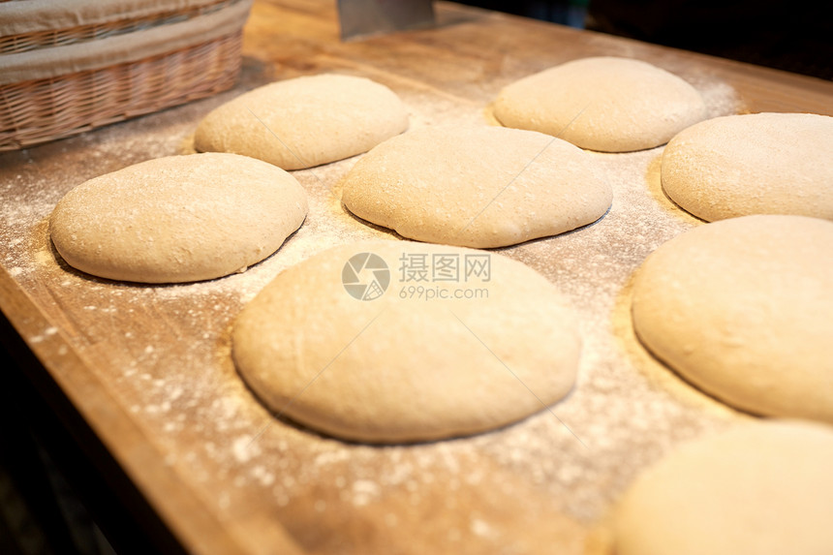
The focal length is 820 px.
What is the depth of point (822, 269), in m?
0.538
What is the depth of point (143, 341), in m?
0.568
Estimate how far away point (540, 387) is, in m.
0.508
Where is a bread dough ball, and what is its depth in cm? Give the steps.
Location: (407, 343)
Endpoints: (232, 343), (578, 340)
Span in the image = sqrt((578 - 232)^2 + (343 - 340)^2) = 346 px
Actual span: about 22.0 cm
Distance from the camera = focal length * actual span / span in the image = 820 * 22.0 / 346 = 52.1 cm
